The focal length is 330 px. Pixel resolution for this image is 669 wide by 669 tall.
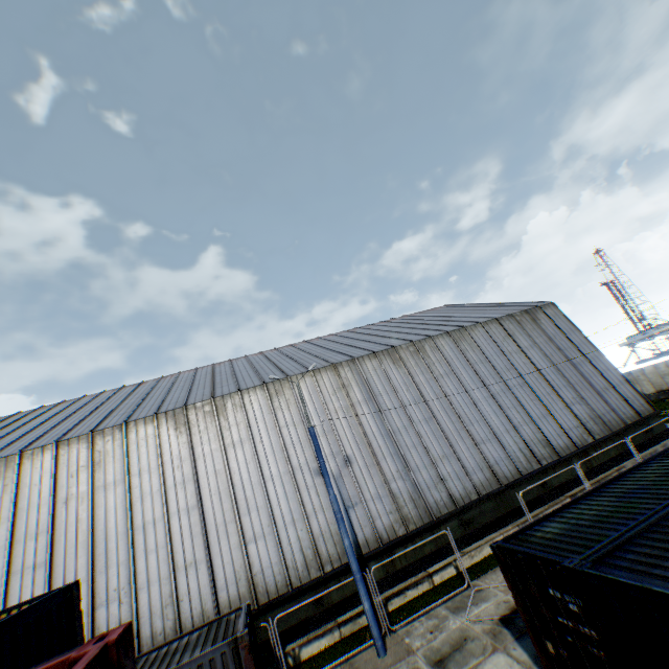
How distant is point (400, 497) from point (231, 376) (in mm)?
13305

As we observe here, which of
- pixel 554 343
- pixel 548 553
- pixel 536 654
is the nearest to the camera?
pixel 548 553

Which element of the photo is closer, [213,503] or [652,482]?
[652,482]

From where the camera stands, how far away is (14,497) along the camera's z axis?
47.9 feet

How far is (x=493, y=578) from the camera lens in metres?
13.2

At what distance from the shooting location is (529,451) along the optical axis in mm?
18984

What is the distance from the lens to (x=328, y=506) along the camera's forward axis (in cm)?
1605

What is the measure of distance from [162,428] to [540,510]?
772 inches

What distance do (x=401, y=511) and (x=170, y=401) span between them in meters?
14.0

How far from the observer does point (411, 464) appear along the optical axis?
17703mm

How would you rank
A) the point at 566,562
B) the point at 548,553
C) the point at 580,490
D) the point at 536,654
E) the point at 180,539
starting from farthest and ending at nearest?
1. the point at 580,490
2. the point at 180,539
3. the point at 536,654
4. the point at 548,553
5. the point at 566,562

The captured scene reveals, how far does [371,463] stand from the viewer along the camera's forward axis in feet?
57.3

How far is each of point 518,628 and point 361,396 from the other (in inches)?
457

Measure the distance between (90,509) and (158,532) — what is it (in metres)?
3.17

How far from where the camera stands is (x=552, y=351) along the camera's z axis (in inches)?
927

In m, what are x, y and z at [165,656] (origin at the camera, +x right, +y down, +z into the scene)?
(-4.90, 9.36, 9.71)

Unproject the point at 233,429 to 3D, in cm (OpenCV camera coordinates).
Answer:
(-531, 498, 1761)

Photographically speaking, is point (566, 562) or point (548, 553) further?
point (548, 553)

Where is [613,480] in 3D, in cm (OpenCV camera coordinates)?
(856, 448, 1028)

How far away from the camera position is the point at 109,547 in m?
14.1

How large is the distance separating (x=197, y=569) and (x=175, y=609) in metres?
1.42

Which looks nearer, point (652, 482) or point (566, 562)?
point (566, 562)

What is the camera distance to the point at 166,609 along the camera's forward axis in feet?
43.2
